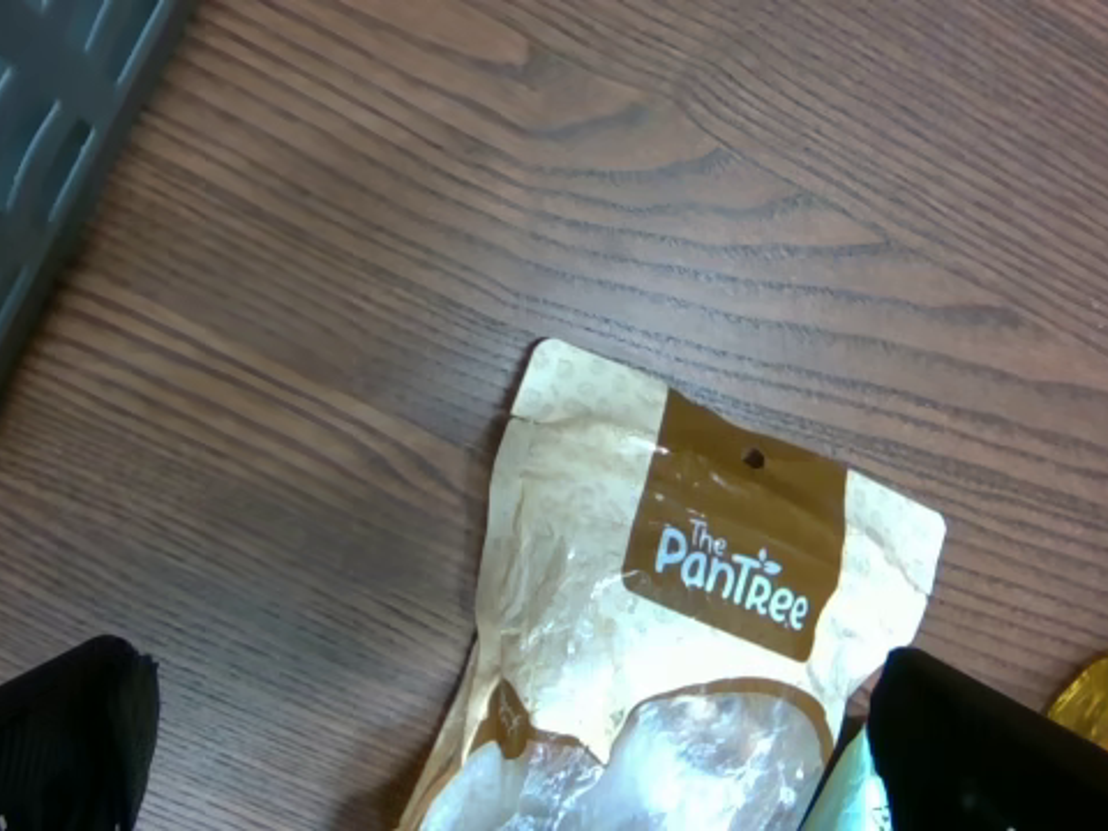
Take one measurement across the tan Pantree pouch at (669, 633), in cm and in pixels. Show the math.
True size ≈ 12.3 cm
Endpoints: (480, 584), (858, 683)
Size in the image = sqrt((858 - 480)^2 + (683 - 584)^2) = 391 px
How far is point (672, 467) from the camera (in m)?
0.219
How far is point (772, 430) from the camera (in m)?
0.246
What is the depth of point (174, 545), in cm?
23.1
